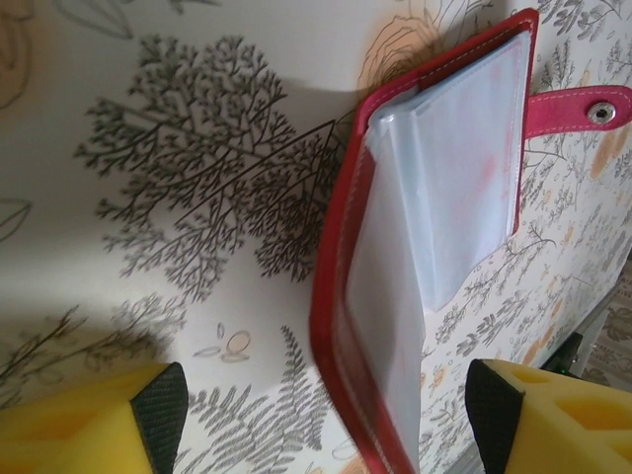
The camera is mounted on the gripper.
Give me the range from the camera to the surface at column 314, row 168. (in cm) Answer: 10.6
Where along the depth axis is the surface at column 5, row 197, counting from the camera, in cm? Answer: 6.4
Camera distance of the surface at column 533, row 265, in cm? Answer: 27.7
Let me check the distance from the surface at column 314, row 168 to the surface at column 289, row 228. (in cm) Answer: 1.8
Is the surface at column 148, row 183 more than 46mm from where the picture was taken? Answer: Yep.
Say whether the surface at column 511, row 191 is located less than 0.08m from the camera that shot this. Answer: Nope.
